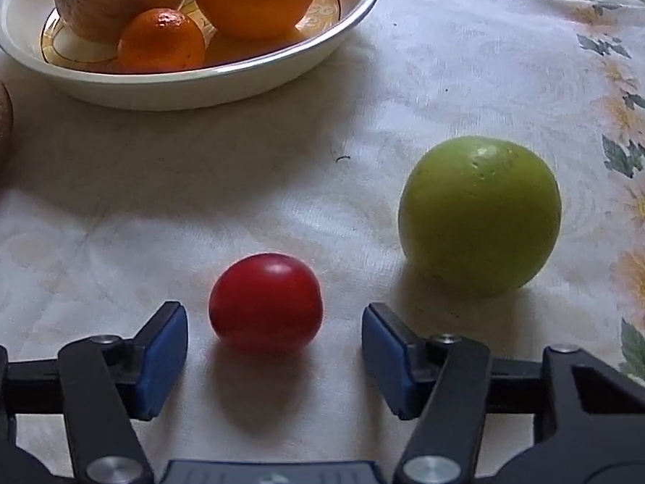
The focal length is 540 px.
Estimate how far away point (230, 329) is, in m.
0.147
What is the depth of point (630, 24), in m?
0.280
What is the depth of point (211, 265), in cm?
18.0
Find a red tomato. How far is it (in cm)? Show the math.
Location: (265, 308)
Edges: (208, 304), (322, 304)
Apparent size = 322 - 208 = 114 px
Actual size ~ 3.2 cm
Distance = focal length * actual size / apparent size = 540 * 3.2 / 114 = 15.2 cm
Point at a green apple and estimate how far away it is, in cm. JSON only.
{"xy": [478, 222], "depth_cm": 14.5}
